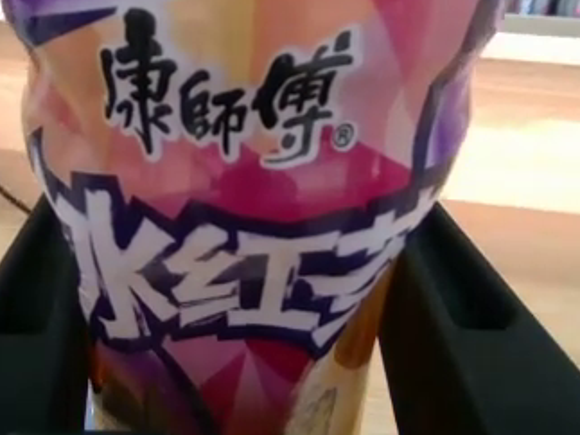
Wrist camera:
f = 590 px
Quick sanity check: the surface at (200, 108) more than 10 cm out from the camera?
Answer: no
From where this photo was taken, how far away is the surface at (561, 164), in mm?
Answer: Depth: 571 mm.
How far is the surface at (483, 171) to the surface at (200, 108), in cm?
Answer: It's about 55.0 cm.
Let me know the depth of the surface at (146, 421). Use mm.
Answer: About 89 mm.
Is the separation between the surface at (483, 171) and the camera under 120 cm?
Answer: yes
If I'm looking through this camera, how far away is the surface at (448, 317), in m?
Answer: Roughly 0.086 m from the viewpoint.
